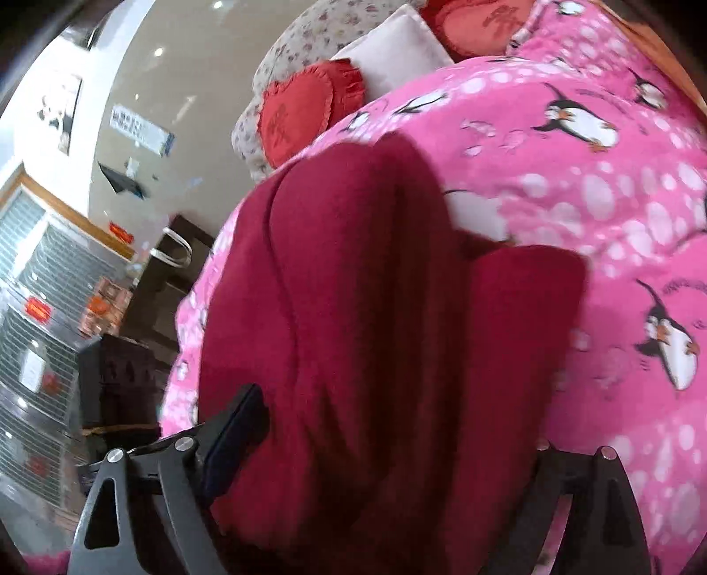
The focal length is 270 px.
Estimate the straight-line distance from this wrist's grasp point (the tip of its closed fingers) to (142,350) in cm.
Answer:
18.4

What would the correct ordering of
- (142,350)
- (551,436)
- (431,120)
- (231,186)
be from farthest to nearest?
(231,186) > (142,350) > (431,120) > (551,436)

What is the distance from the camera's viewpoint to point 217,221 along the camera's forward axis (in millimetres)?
1562

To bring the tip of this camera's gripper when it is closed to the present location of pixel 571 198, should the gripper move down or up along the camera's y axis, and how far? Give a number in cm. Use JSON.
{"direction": "up", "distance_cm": 9.4}

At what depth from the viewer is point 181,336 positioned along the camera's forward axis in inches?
20.66

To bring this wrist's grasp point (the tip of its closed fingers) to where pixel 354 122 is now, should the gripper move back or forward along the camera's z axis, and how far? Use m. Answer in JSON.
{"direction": "forward", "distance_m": 0.127}

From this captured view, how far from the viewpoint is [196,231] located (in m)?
1.605

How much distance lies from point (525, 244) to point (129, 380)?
0.845 ft

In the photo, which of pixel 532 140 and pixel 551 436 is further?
pixel 532 140

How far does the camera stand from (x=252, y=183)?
130.2 cm

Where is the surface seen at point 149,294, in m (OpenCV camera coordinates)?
(-1.272, -0.120, 1.333)

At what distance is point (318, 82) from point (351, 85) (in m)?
0.078

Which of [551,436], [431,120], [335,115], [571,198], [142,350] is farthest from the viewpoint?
[335,115]

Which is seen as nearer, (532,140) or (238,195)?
(532,140)

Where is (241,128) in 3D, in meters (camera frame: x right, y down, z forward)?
(-0.404, -0.660, 0.743)

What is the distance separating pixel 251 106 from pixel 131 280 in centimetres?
149.5

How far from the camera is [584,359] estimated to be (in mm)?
74

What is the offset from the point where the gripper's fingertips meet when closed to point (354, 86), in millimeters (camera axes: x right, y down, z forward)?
(-4, -519, 302)

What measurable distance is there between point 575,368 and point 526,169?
0.103 meters

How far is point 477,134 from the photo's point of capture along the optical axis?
0.419ft

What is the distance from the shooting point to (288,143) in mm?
578

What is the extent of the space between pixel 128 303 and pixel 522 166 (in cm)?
179.7

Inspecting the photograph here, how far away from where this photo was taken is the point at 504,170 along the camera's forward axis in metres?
0.117

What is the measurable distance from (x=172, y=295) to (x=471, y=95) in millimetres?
2664

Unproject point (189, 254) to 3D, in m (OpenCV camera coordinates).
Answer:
(-1.082, -0.392, 1.516)

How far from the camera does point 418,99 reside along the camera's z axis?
0.551ft

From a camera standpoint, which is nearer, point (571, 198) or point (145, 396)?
point (571, 198)
